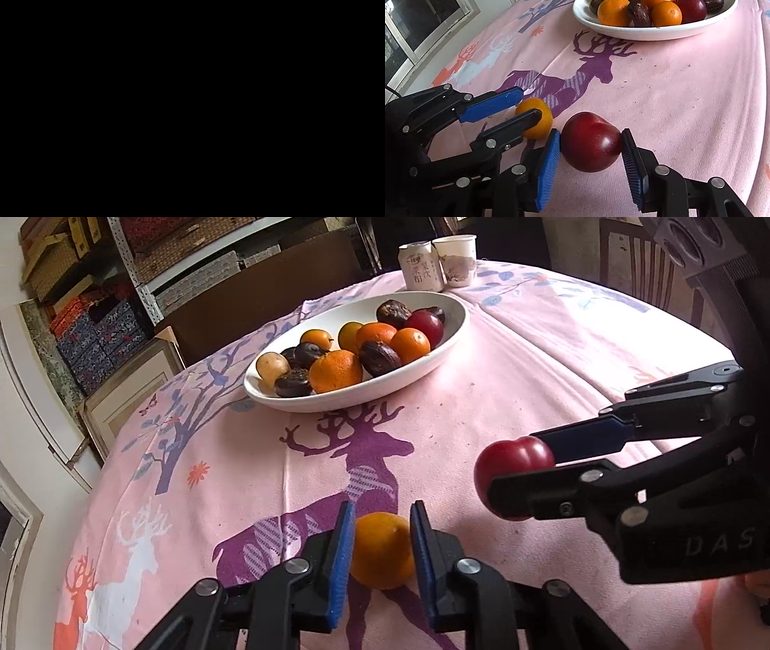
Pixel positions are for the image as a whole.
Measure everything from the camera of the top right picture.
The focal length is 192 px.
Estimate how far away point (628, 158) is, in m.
0.10
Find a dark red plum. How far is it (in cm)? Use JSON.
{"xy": [590, 141], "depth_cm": 10.7}
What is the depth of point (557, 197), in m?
0.13
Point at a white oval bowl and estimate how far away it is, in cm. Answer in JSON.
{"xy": [652, 33], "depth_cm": 18.2}
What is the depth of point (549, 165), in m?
0.09
